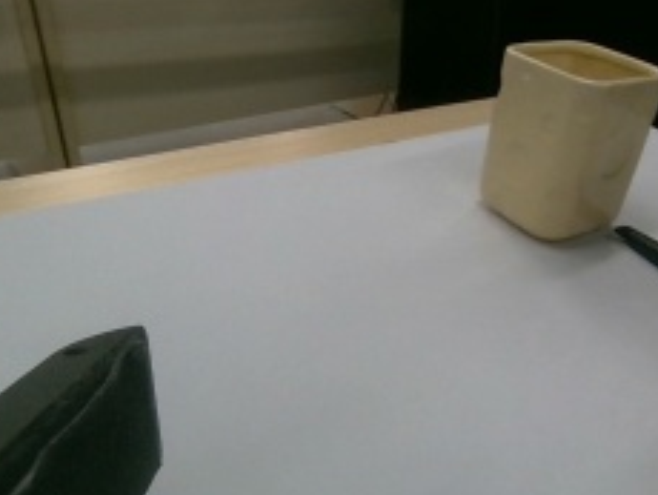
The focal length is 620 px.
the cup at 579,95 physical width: 9.8cm.
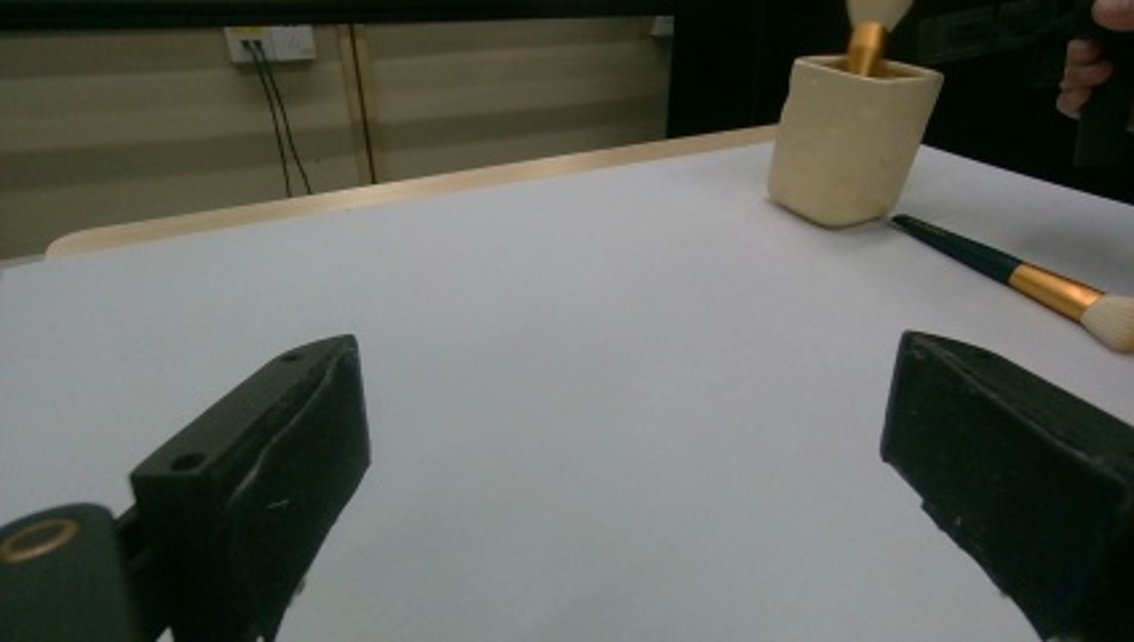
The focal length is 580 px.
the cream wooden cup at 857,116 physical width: 9.7cm.
